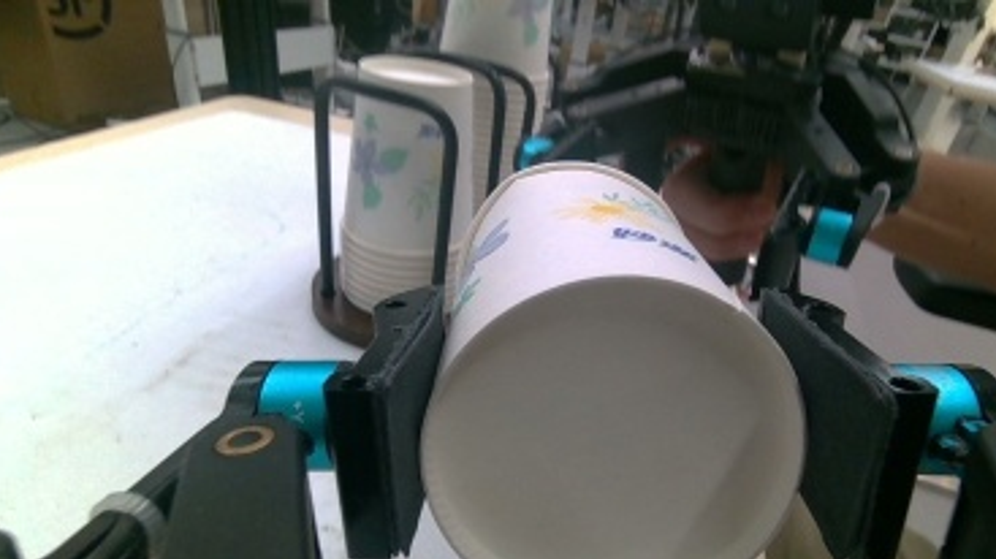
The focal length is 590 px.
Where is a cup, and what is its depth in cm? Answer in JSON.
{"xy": [614, 435], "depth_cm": 8.1}
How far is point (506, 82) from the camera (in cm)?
32.7
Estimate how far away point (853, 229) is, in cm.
16.7
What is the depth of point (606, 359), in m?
0.078
